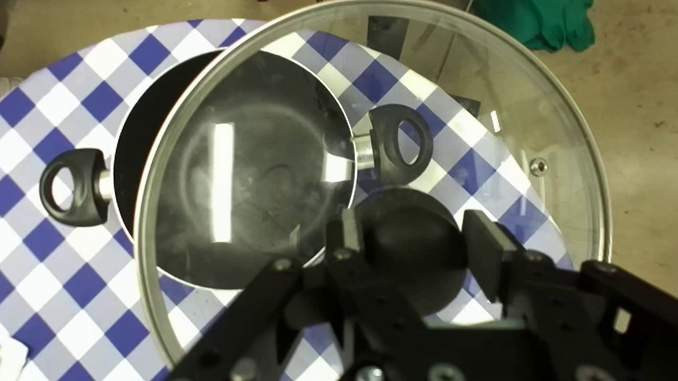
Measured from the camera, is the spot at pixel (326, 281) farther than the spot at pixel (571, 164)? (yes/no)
no
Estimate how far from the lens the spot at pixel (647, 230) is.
The camera is separated from the spot at pixel (647, 230) by 119.3 cm.
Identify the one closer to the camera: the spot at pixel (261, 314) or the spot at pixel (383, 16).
Looking at the spot at pixel (261, 314) and the spot at pixel (383, 16), the camera sits closer to the spot at pixel (261, 314).
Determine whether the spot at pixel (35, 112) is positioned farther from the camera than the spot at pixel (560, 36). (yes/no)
no
